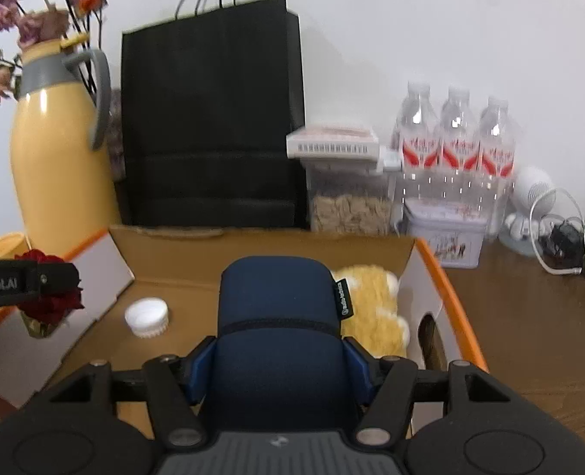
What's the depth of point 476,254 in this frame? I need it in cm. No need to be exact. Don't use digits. Thirty-six centimetres.
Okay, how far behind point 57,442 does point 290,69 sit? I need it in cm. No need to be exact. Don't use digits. Thirty centimetres.
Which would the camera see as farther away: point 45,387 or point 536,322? Point 536,322.
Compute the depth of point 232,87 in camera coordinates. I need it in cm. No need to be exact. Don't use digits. Thirty-five centimetres.
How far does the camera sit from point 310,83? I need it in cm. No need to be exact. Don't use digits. Forty-four centimetres.
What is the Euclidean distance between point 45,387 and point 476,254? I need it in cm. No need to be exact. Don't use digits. Forty-eight centimetres.
